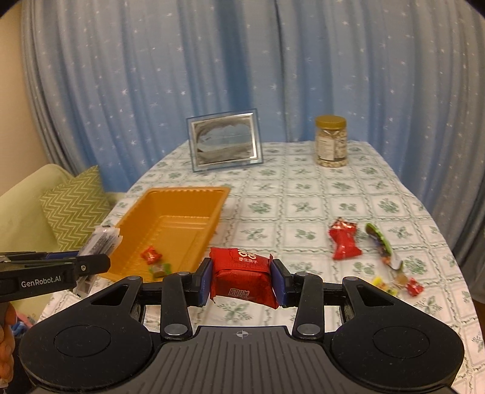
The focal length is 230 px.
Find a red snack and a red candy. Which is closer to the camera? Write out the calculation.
Red snack: pixel (241, 275), depth ≈ 12.5 cm
Red candy: pixel (413, 288), depth ≈ 25.5 cm
Comparison: 12.5 < 25.5
Answer: red snack
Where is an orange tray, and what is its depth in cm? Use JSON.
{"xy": [177, 220], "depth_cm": 51.4}
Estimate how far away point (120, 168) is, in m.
1.18
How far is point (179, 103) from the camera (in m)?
0.87
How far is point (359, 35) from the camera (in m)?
0.55
